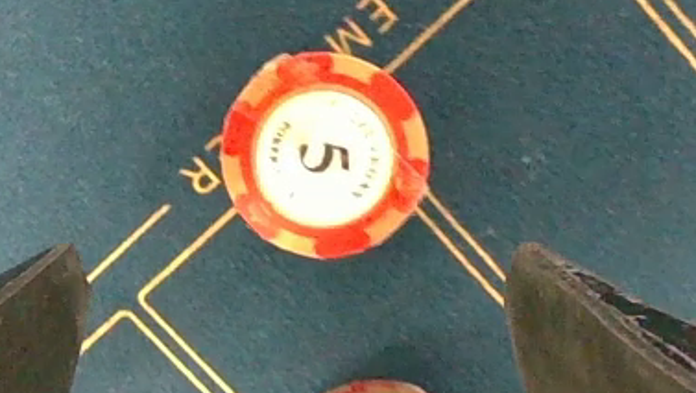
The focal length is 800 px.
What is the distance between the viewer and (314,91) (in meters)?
0.15

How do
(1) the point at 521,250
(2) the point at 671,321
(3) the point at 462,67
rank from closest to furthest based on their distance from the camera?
(2) the point at 671,321 → (1) the point at 521,250 → (3) the point at 462,67

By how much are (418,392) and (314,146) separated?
0.06 metres

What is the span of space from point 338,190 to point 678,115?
74 millimetres

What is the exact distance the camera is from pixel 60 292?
0.13 metres

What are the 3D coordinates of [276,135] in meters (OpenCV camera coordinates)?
(-0.014, -0.012, 0.154)

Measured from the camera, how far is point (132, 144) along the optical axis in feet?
0.56

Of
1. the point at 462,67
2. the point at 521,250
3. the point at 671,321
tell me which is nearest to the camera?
the point at 671,321

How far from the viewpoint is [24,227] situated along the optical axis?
17.4 cm

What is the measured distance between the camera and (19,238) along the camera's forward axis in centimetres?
17.4

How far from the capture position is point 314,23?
166 millimetres

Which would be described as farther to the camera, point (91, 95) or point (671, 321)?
point (91, 95)

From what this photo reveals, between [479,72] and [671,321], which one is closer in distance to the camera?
[671,321]

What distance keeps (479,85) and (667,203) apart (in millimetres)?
48

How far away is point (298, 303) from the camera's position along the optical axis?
0.18 metres

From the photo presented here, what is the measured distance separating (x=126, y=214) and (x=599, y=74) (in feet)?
0.34

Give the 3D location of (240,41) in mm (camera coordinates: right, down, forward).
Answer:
(-23, -33, 167)

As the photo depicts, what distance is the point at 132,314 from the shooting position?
0.18m

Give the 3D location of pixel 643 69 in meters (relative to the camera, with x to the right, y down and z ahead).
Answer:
(0.061, -0.027, 0.169)

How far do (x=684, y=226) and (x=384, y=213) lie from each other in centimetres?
6.7

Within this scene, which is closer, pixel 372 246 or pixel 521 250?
pixel 521 250

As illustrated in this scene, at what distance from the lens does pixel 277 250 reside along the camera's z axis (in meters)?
0.17

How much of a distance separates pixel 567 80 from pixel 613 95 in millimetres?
10
